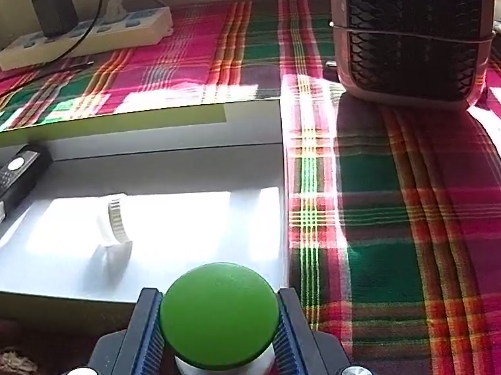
[request] Width across the green-capped knob located at <222, 310>, please.
[reply] The breadth of the green-capped knob located at <222, 310> is about 3.3 cm.
[request] Please report the distance between the lens and the green-capped knob located at <222, 310>.
[reply] Seen from the camera, the green-capped knob located at <222, 310> lies at a depth of 10.9 cm.
